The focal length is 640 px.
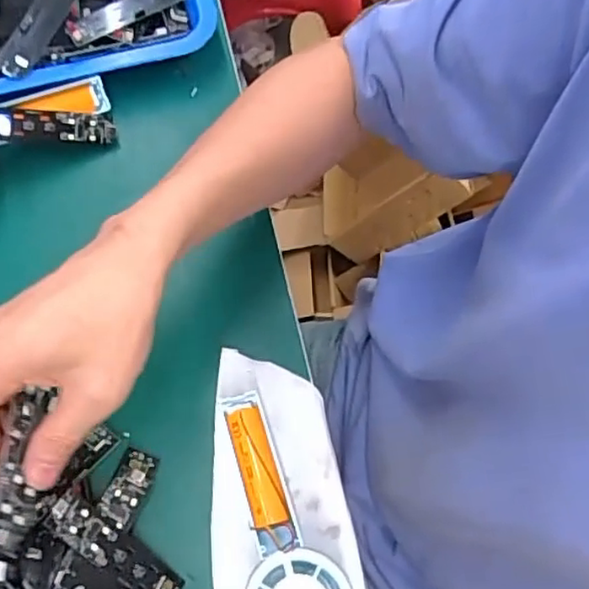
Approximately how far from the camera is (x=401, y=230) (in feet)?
3.023

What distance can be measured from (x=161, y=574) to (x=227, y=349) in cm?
14.3

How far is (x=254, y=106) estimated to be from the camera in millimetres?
378

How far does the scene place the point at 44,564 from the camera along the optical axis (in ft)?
1.149

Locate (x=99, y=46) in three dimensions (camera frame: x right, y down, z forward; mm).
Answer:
(-148, -187, 474)

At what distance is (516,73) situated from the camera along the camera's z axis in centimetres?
32.6

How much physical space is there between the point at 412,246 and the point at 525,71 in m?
0.222

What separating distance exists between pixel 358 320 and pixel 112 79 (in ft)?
1.051

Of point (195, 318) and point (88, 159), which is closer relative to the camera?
point (195, 318)

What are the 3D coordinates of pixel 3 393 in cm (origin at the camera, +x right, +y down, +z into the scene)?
(-13.5, 4.6, 28.8)

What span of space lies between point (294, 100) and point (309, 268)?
0.642 metres

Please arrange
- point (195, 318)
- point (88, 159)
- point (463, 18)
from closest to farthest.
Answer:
point (463, 18)
point (195, 318)
point (88, 159)

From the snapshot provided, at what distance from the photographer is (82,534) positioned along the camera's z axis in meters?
0.354

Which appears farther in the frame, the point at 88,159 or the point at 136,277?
the point at 88,159

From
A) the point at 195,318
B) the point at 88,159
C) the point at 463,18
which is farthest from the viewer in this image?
the point at 88,159

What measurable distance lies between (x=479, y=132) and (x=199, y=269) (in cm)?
19.9

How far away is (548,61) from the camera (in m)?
0.311

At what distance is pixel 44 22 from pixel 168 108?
0.361 ft

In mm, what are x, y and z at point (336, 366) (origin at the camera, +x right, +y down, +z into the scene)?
(40, 70, 636)

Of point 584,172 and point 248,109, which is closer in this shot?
point 584,172

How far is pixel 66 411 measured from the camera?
304mm

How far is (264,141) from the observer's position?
0.371 m

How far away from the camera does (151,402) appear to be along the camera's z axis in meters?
0.412
